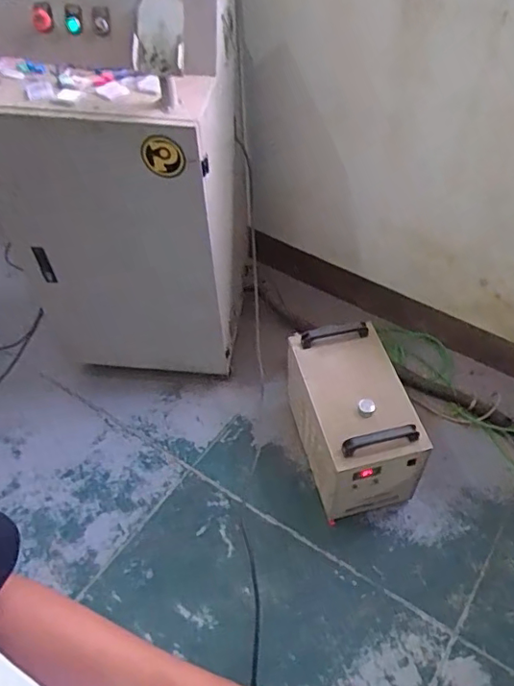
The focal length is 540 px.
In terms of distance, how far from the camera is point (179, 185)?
4.642 ft

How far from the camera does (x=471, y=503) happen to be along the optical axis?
1598mm

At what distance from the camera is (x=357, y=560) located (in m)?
1.502

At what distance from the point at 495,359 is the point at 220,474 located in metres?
1.031

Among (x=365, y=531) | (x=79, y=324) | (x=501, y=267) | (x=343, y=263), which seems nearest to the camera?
(x=365, y=531)

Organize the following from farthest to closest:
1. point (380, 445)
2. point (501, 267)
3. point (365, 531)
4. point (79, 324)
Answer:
point (79, 324) > point (501, 267) > point (365, 531) > point (380, 445)

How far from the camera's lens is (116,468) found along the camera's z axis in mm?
1763

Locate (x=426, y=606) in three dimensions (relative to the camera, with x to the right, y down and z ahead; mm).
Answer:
(461, 723, 1396)

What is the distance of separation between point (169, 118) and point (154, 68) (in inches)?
3.87

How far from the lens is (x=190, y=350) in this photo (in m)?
1.916

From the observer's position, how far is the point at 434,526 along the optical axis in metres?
1.552

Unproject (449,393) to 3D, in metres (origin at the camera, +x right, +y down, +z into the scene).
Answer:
(0.682, 0.181, 1.869)

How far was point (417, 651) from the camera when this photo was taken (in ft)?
4.329

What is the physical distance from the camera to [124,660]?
0.395 m

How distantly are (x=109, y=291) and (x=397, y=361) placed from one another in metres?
1.035

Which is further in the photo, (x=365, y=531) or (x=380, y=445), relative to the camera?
(x=365, y=531)

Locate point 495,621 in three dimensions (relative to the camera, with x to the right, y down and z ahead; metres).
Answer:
(0.644, 0.754, 1.363)

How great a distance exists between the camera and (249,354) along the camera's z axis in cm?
198.6

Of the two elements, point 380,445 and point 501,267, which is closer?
point 380,445

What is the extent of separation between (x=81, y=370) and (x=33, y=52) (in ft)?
3.122

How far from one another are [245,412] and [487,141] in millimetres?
1121

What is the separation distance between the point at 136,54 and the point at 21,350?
1.192 meters

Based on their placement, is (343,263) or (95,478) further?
(343,263)
